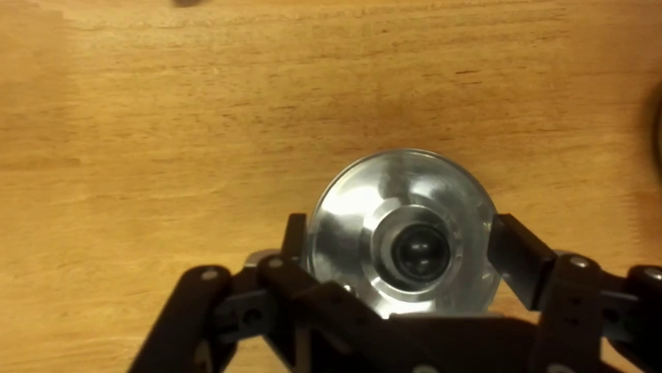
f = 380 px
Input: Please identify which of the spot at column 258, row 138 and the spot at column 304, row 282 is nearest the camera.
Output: The spot at column 304, row 282.
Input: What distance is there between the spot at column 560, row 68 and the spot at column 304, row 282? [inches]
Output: 7.4 inches.
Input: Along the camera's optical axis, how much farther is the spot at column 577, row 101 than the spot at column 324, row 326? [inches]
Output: 4.6 inches.
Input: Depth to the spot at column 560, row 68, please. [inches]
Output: 8.1 inches.
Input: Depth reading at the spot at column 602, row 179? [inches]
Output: 7.9 inches.
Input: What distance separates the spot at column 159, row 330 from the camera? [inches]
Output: 3.5 inches.
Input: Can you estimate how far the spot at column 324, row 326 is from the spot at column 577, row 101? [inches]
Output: 7.7 inches.
